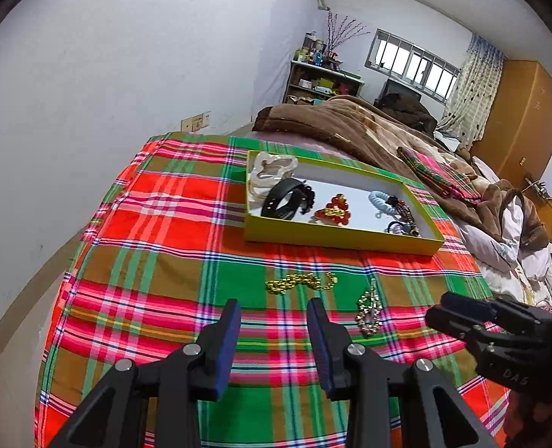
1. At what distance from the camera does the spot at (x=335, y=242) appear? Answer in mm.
243 mm
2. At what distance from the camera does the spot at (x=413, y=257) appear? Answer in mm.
274 mm
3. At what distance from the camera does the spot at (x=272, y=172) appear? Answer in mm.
288 mm
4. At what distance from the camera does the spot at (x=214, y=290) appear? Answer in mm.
184 mm
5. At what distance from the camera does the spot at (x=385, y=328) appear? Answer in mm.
187 mm
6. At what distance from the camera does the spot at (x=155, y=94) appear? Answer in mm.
788 mm
